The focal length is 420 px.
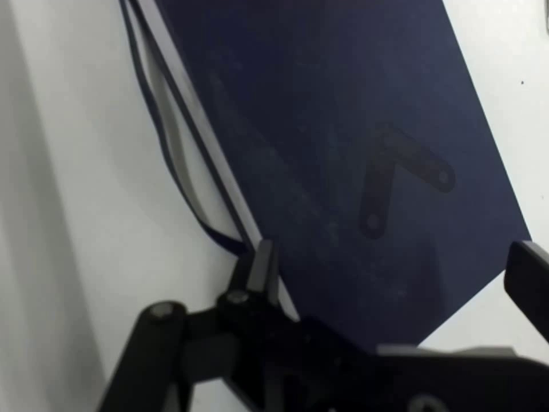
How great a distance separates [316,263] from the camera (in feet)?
0.525

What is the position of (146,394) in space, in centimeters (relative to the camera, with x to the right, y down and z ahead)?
(-2.5, 3.7, 8.5)

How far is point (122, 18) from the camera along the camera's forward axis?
166 millimetres

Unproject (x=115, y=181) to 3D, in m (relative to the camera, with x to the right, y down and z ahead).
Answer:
(-0.058, -0.009, 0.161)

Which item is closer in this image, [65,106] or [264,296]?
[264,296]

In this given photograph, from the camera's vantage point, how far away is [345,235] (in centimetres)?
16.6

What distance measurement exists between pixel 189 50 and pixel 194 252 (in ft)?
0.248

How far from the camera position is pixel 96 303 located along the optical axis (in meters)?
0.156

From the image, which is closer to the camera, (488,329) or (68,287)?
(68,287)

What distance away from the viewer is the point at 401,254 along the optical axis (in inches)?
6.95

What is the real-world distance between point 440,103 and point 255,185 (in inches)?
4.06

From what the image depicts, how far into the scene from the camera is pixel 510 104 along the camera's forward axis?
251 millimetres

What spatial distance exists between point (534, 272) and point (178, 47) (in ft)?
0.469

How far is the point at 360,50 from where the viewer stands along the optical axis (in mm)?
177

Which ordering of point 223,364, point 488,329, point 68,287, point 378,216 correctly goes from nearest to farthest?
point 223,364
point 68,287
point 378,216
point 488,329

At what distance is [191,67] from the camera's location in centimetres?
14.6

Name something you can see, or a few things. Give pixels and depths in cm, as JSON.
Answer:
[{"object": "top cover", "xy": [311, 115], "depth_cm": 16.5}]
